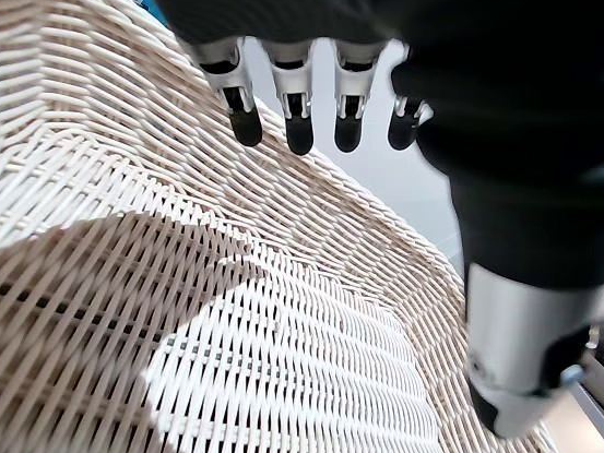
### Please report the distance between the lens and pixel x=70, y=283. Don't use digits.
Fourteen centimetres.

### Okay, pixel x=257, y=350 versus pixel x=521, y=353: which one's closer to the camera?
Pixel x=521, y=353.

### camera to pixel x=141, y=432 distance pls
Don't use digits.
Twelve centimetres.

### Please report the distance between the lens and pixel x=375, y=332. Don't use digits.
Twenty-seven centimetres.

### Nearer to camera: pixel x=416, y=373, or pixel x=70, y=75?
Pixel x=70, y=75.

### Based on this photo, what's the distance between pixel x=70, y=283 and pixel x=521, y=353? Don't use digits.
Sixteen centimetres.

